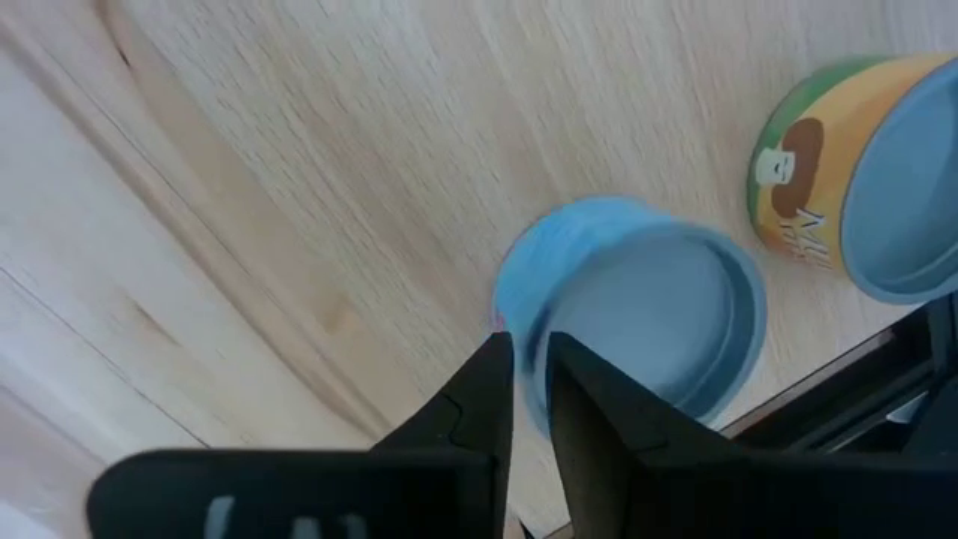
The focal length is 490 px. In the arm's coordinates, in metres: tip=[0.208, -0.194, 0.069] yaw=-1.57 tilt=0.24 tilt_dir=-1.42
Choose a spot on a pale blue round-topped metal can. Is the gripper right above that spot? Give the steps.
Pale blue round-topped metal can: pixel (644, 322)
Going straight down, the gripper lands at: (497, 308)
Offset right in the image: about 0.036 m
Offset up in the image: about -0.001 m
Image right, in the arm's axes = (cos(yaw), sin(yaw)) = (cos(-1.57), sin(-1.57)) = (0.001, -1.000)
Image up, in the arm's axes = (-sin(yaw), cos(yaw)) = (1.000, 0.001)
Move = offset right * image right + offset up * image up = 0.036 * (0.001, -1.000) + (-0.001) * (1.000, 0.001) = (-0.001, -0.036) m
Target = tip + move = (0.208, -0.194) + (-0.001, -0.036) = (0.207, -0.230) m
Distance to move = sqrt((-0.001)^2 + (-0.036)^2) = 0.036 m
Lined up (within 0.02 m)? 0.036 >= 0.02, so no
